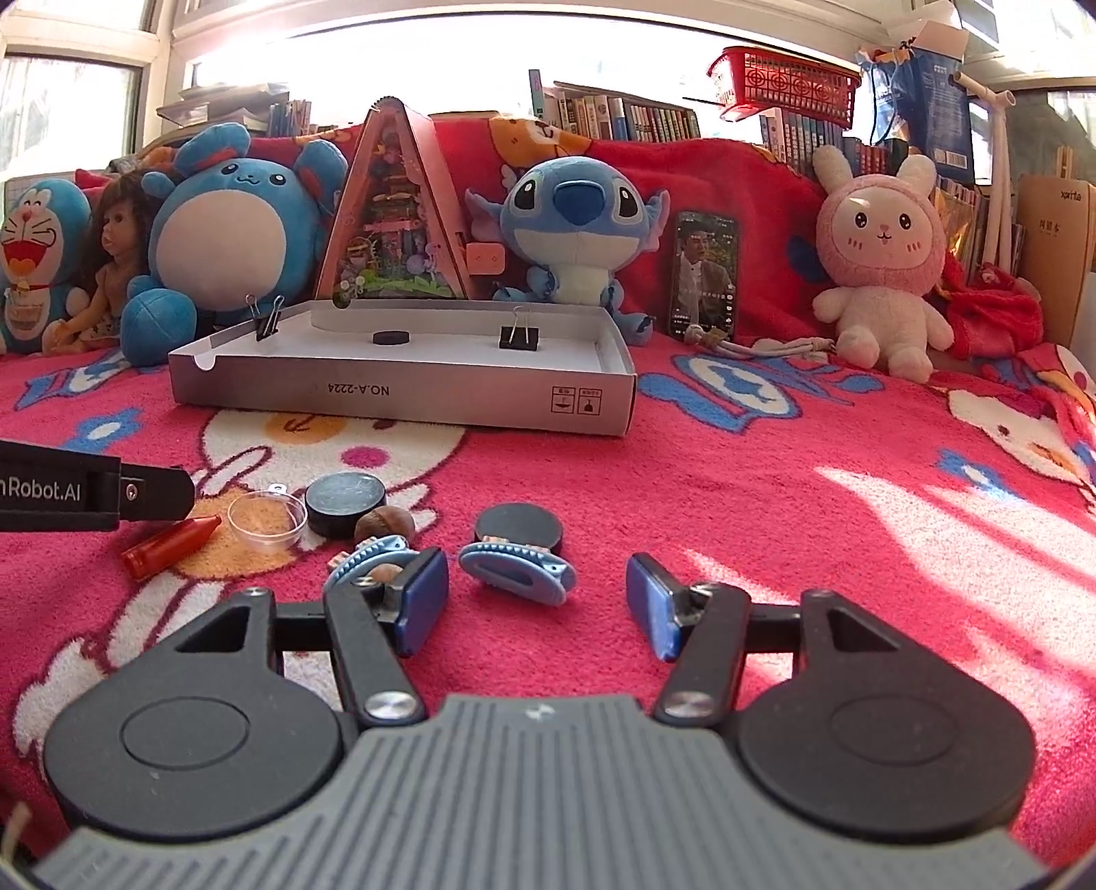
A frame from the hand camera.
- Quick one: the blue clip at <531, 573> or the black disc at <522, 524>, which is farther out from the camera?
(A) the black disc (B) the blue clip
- (A)
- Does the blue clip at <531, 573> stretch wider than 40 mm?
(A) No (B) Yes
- (A)
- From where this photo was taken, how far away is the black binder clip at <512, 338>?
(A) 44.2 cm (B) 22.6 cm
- (A)
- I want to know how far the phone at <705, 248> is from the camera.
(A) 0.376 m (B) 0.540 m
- (B)
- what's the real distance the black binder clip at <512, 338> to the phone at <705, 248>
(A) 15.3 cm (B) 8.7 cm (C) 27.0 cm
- (C)
